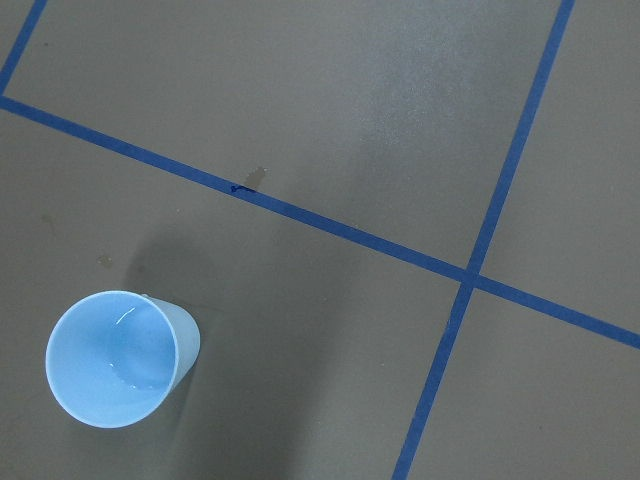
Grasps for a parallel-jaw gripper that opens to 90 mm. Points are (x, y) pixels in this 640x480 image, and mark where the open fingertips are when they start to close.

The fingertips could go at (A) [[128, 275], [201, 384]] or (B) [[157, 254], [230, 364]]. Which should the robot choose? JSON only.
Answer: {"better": "A", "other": "slips"}

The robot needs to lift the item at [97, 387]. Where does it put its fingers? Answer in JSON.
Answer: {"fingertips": [[143, 283], [179, 401]]}

